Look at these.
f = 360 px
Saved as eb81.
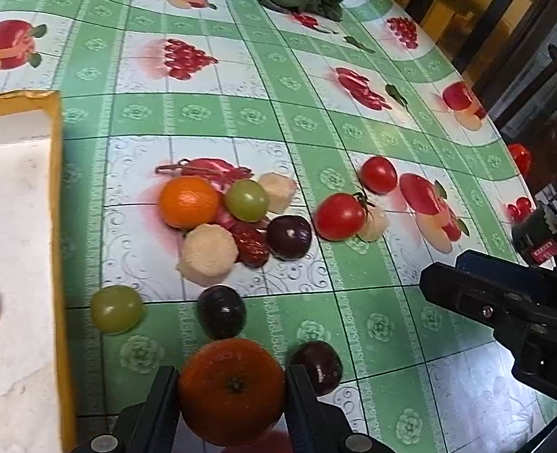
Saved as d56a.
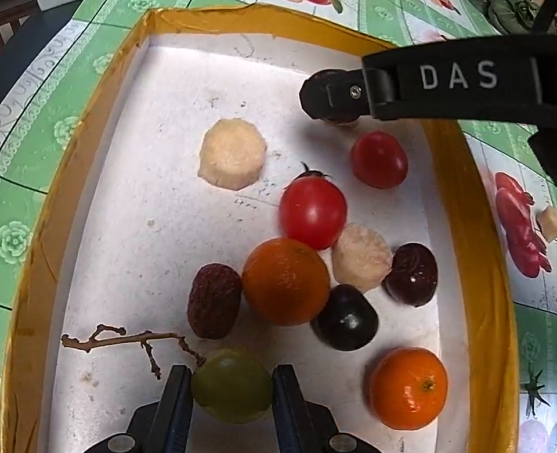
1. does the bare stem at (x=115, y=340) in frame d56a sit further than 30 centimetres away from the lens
No
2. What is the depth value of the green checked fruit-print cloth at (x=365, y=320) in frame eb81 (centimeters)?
22.0
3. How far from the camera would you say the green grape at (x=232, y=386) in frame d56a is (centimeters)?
10.2
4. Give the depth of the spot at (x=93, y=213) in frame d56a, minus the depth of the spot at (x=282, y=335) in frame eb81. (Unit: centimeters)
-4.8
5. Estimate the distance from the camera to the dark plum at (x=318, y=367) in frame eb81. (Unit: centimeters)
16.7
